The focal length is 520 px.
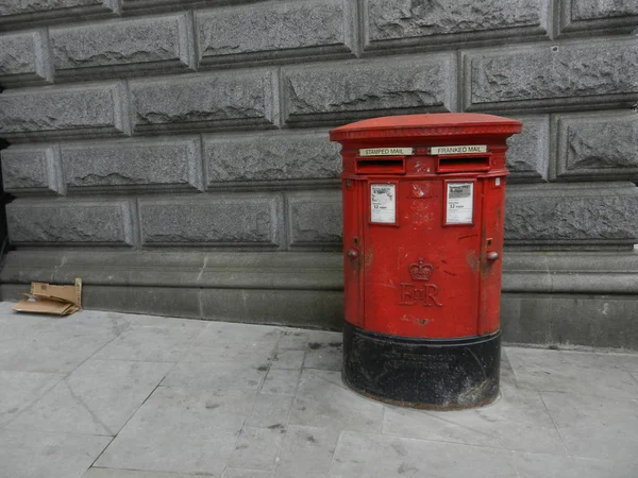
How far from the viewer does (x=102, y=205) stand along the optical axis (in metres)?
4.66

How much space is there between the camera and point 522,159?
12.5 feet

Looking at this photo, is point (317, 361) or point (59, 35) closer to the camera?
point (317, 361)

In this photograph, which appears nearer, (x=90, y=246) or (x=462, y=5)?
(x=462, y=5)

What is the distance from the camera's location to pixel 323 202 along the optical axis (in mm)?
4156

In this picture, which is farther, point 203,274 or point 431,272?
point 203,274

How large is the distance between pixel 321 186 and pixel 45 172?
2564mm

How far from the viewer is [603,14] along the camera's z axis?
3555 millimetres

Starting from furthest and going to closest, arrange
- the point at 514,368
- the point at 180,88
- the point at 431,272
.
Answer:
the point at 180,88, the point at 514,368, the point at 431,272

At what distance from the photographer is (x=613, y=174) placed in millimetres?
3756

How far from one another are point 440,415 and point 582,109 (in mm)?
2417

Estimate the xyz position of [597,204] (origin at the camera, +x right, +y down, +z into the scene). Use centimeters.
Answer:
(201, -25, 375)

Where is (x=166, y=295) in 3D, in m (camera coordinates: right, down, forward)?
(-1.33, 0.49, 4.52)

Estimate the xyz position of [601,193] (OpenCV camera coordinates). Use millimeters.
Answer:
(2032, -325, 3742)

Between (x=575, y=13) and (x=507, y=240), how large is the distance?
1643 mm

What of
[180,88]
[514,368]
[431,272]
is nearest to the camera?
[431,272]

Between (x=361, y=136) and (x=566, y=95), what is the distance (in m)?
1.87

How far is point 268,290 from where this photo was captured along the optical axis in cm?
429

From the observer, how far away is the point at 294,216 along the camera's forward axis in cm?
425

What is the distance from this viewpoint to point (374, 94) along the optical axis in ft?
12.9

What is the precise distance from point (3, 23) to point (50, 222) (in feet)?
5.93

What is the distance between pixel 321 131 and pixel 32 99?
266 centimetres

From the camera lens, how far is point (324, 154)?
4.10 m
